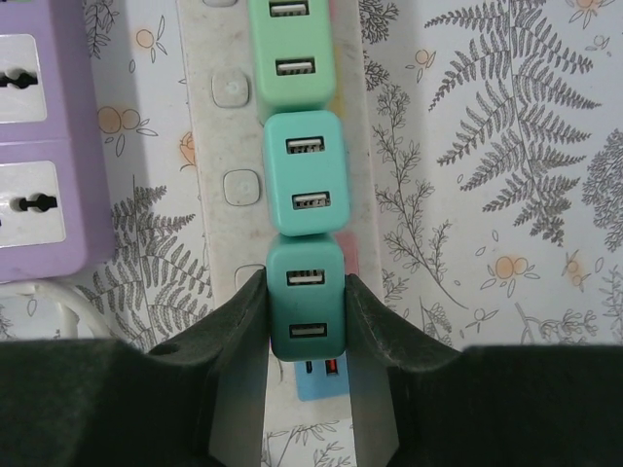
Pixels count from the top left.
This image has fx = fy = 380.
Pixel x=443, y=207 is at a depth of 21.1cm.
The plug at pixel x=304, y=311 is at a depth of 10.3cm.
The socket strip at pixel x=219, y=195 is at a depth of 16.2cm.
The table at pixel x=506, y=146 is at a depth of 21.2cm.
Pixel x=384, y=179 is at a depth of 20.5cm.
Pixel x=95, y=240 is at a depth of 16.9cm.
